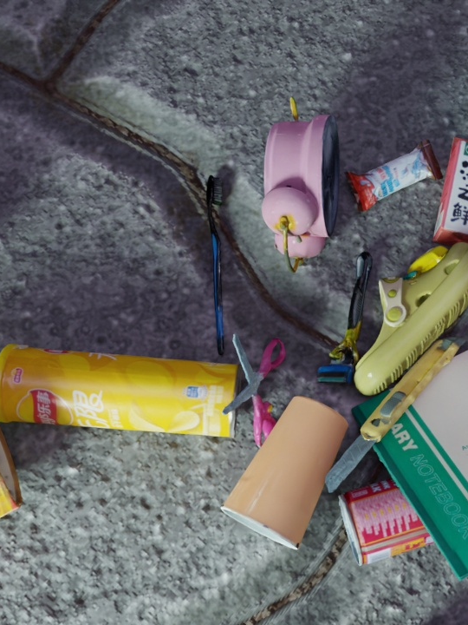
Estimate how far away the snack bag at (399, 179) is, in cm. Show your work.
Edges: (353, 192), (436, 158)
Physical size across the line of sight: about 9.4 cm
Apparent size = sqrt((436 - 353)^2 + (192 - 158)^2) = 90 px
Focal length: about 800 px
Depth = focal length * physical size / apparent size = 800 * 9.4 / 90 = 83.6 cm
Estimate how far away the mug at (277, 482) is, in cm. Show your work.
Edges: (321, 403), (256, 532)
Physical size across the line of sight: about 13.2 cm
Apparent size = sqrt((321 - 256)^2 + (532 - 403)^2) = 144 px
Depth = focal length * physical size / apparent size = 800 * 13.2 / 144 = 73.3 cm
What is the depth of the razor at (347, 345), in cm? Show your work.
Edges: (367, 251), (330, 383)
Physical size across the line of sight: about 13.7 cm
Apparent size = sqrt((367 - 330)^2 + (383 - 251)^2) = 137 px
Depth = focal length * physical size / apparent size = 800 * 13.7 / 137 = 80.0 cm
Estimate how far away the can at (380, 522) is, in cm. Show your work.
Edges: (348, 540), (419, 517)
Physical size across the line of sight: about 6.8 cm
Apparent size = sqrt((419 - 348)^2 + (540 - 517)^2) = 75 px
Depth = focal length * physical size / apparent size = 800 * 6.8 / 75 = 72.5 cm
